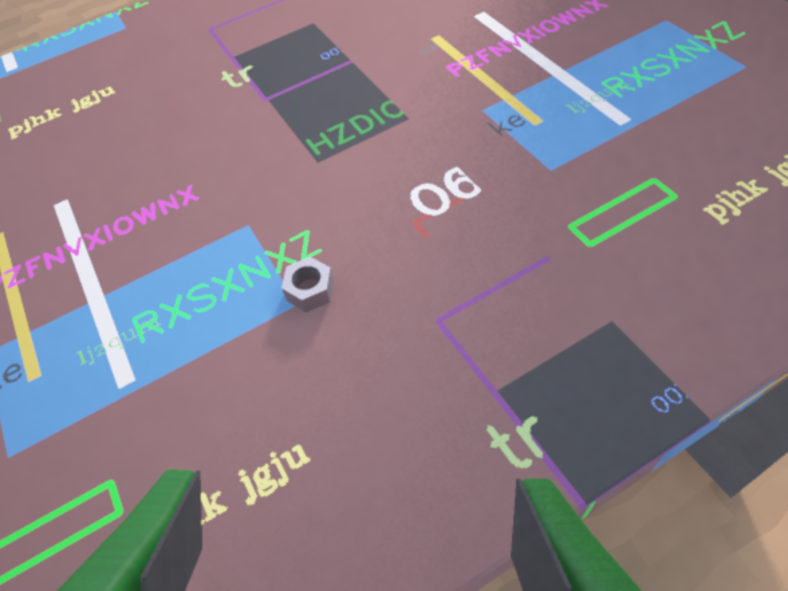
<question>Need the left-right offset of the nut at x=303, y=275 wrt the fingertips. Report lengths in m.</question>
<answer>0.034 meters to the left</answer>
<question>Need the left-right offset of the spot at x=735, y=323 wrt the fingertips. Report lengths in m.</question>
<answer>0.191 meters to the right</answer>
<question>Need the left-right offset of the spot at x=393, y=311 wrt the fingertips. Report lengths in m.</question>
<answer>0.017 meters to the right</answer>
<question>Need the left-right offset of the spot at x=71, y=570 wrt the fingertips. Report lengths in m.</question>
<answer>0.133 meters to the left</answer>
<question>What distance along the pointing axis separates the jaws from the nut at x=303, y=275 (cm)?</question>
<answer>24.0 centimeters</answer>
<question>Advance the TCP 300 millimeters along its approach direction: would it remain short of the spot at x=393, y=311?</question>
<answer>nope</answer>
